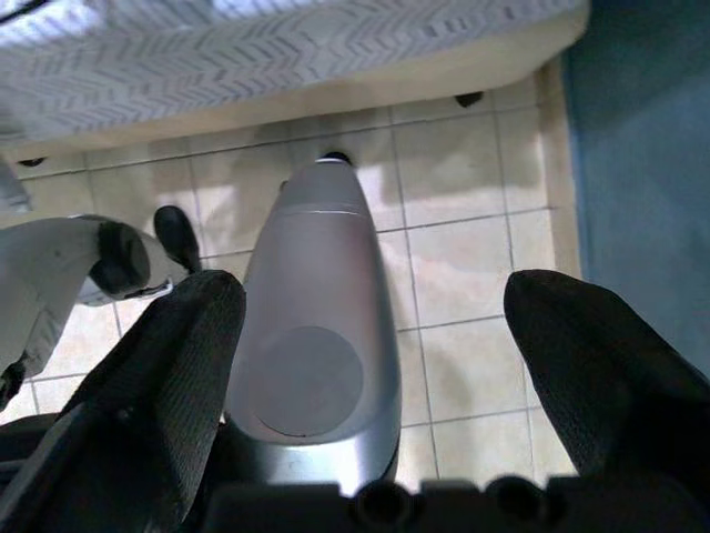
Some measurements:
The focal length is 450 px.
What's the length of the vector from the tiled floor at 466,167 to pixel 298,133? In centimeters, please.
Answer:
27.2 cm
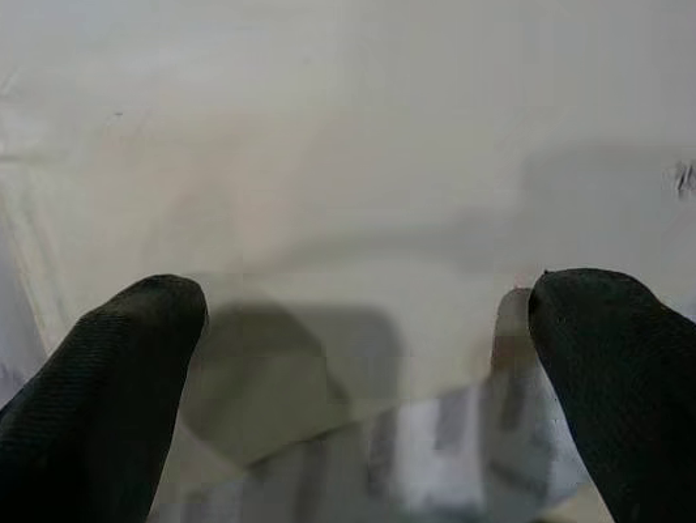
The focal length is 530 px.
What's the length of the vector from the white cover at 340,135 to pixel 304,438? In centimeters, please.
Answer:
6.5 cm
